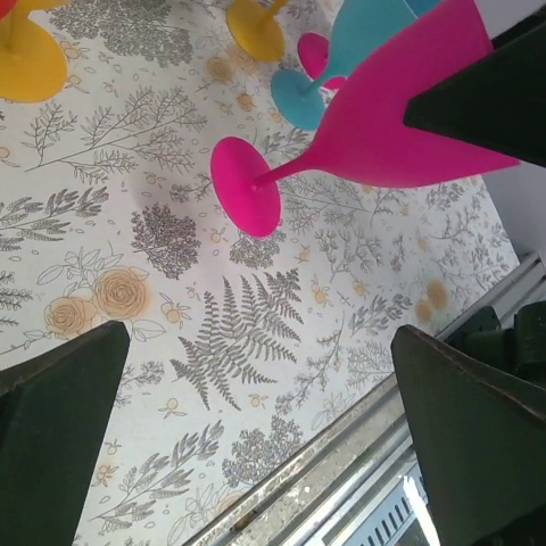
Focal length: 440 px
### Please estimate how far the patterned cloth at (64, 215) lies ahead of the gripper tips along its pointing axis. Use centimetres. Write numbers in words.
sixteen centimetres

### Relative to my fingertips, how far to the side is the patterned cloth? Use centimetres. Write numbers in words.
left: fourteen centimetres

